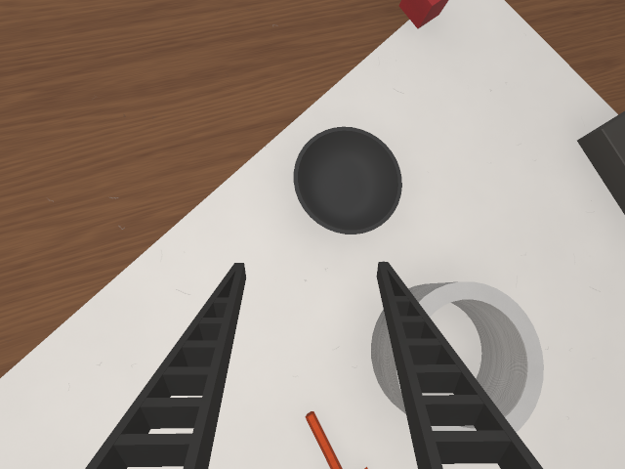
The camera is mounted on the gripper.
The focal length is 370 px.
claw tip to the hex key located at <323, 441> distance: 0.148 m.
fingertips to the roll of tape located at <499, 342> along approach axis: 0.043 m.
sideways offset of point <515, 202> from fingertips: Right by 0.169 m.
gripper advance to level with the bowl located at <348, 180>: 0.129 m.
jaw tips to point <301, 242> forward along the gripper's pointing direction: 0.094 m.
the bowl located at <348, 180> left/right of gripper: Right.
